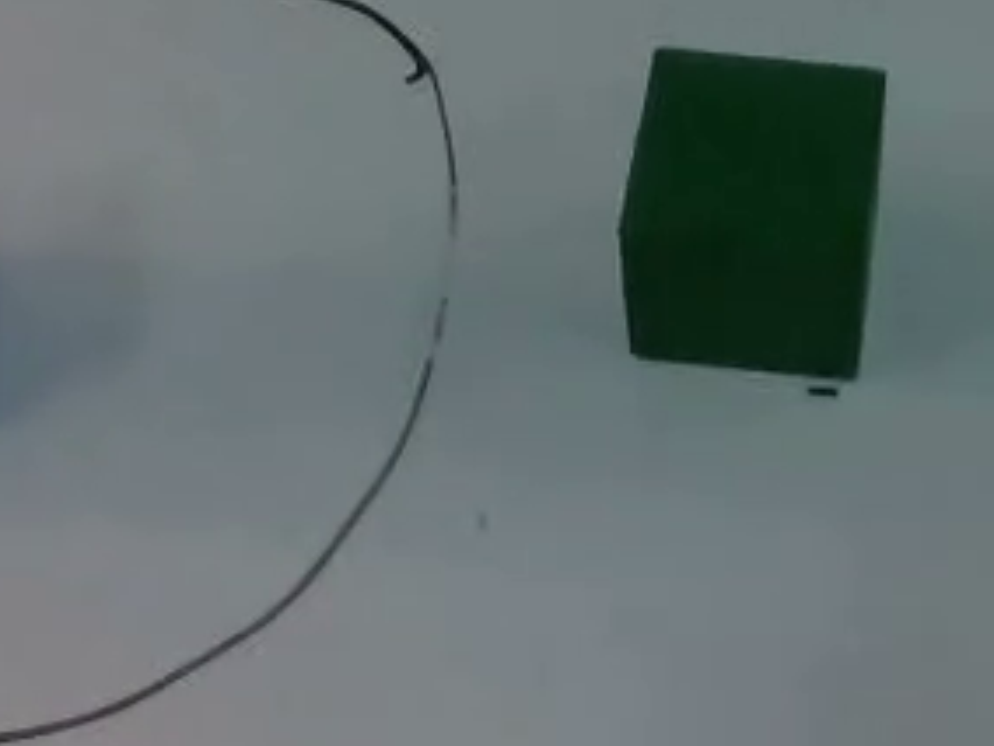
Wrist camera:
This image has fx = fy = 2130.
[INFO] width (the green cube) (inches): 1.9
[INFO] the green cube depth from viewpoint (inches): 16.5
